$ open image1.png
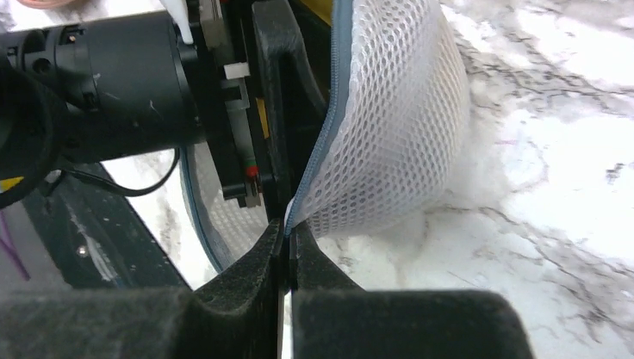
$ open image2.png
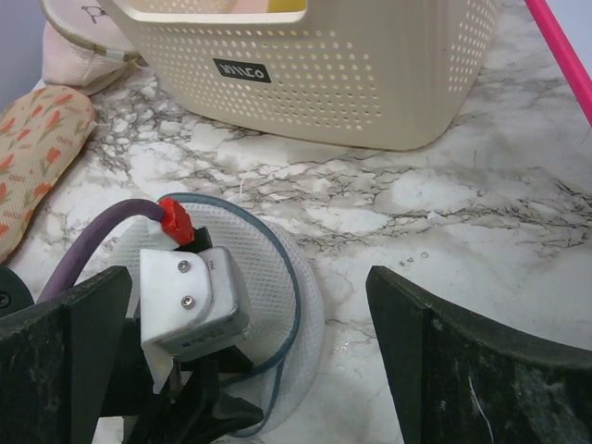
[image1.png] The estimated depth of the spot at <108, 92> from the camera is 13.1 cm.
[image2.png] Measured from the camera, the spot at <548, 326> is 28.6 cm away.
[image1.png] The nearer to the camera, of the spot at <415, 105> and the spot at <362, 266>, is the spot at <415, 105>.
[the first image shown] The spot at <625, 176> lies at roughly 18.3 cm from the camera.
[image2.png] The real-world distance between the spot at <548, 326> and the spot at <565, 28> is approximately 19.4 cm.
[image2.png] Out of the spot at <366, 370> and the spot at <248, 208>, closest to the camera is the spot at <366, 370>.
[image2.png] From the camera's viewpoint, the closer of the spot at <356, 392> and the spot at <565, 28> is the spot at <565, 28>.
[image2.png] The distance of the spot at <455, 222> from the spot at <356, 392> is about 15.8 cm.
